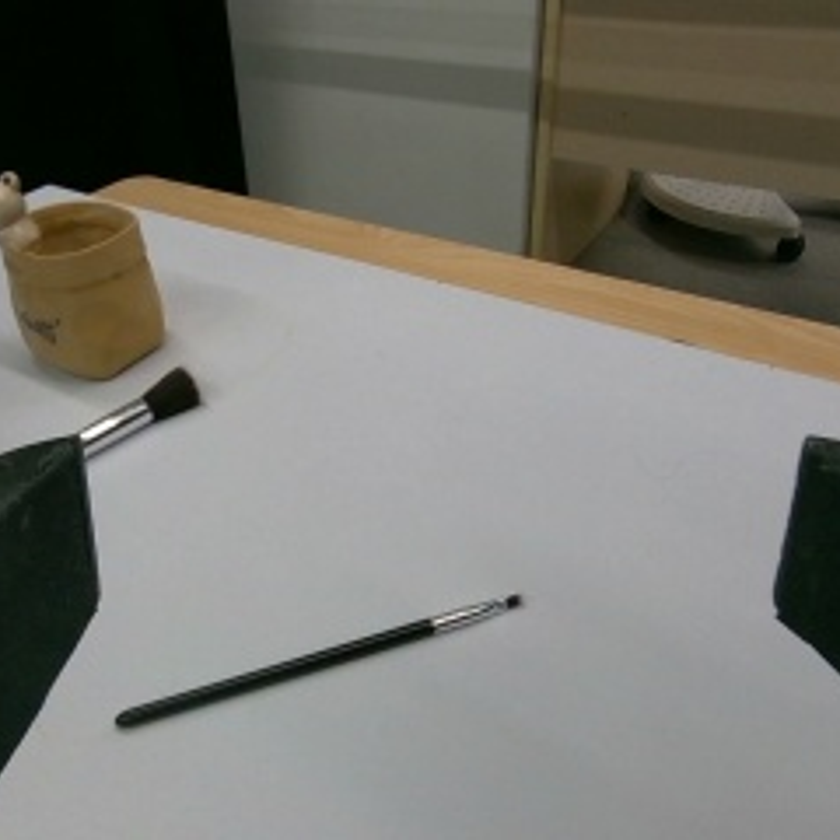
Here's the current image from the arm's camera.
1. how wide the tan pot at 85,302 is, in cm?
7.2 centimeters.
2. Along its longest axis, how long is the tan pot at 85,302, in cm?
10.3 centimeters.
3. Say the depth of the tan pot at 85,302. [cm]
39.4 centimeters.
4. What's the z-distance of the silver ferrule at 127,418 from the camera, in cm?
37.7 centimeters.
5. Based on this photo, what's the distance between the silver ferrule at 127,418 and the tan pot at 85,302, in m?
0.068 meters.
